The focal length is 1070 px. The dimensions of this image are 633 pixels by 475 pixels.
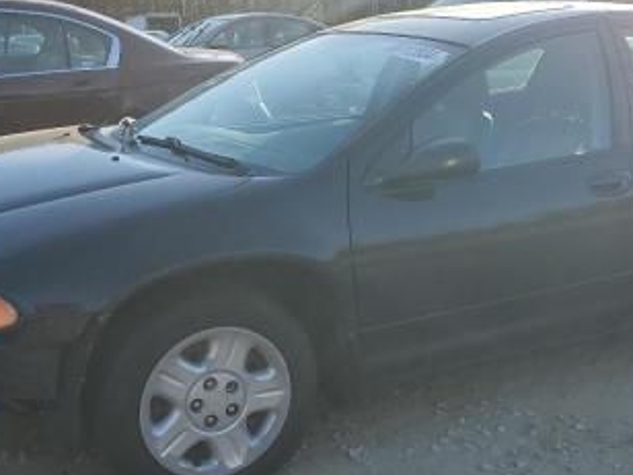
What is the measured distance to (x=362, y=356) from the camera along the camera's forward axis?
3.56 m

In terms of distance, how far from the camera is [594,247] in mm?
3915

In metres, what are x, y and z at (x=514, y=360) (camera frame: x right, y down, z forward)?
(0.81, 0.50, 4.30)

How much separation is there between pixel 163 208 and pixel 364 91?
93cm

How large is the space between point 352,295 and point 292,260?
251 millimetres

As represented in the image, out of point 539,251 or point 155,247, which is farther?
point 539,251

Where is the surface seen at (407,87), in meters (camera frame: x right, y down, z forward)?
(0.32, -0.51, 3.68)

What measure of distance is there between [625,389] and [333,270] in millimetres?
1528

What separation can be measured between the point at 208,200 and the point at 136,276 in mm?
356

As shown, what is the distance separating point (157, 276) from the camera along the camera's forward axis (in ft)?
10.4

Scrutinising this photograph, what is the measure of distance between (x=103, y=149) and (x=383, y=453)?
152cm

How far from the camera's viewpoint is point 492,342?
379 centimetres

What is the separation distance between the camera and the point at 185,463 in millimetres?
3334

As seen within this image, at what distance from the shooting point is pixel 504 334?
3809 mm

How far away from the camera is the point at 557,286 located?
3875mm

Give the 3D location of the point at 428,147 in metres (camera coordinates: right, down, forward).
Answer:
(0.37, -0.30, 3.52)

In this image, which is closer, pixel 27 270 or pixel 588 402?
pixel 27 270

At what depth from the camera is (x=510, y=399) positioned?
4.14m

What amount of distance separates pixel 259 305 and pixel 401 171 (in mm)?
643

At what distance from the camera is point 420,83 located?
3678 mm

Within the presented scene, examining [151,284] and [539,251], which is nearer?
[151,284]
